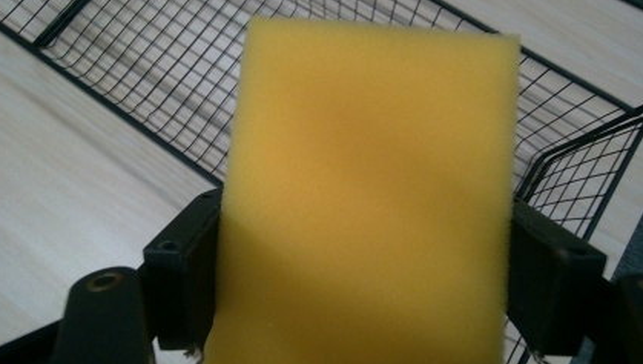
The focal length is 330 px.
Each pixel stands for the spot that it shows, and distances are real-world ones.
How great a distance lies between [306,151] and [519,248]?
4.9 cm

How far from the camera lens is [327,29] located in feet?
0.232

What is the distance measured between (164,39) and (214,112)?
0.251ft

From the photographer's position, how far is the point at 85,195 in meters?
0.238

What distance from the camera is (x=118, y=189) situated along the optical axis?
0.781 ft

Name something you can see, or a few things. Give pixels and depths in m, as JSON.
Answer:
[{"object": "sponge", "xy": [372, 198], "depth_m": 0.068}]

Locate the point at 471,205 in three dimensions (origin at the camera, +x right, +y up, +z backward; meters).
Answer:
(0.031, -0.005, -0.068)

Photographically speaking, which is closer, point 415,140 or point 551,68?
point 415,140

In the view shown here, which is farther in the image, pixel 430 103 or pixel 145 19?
pixel 145 19

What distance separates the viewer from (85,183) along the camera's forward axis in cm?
24.0

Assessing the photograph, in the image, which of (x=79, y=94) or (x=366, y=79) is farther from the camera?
(x=79, y=94)

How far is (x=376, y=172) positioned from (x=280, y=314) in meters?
0.035

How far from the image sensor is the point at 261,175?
0.070 m

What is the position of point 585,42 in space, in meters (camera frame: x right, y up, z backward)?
(0.199, 0.105, -0.250)

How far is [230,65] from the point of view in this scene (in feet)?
0.836

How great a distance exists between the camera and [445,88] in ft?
0.225

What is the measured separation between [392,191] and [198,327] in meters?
0.047

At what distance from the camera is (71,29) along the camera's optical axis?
26.5 cm
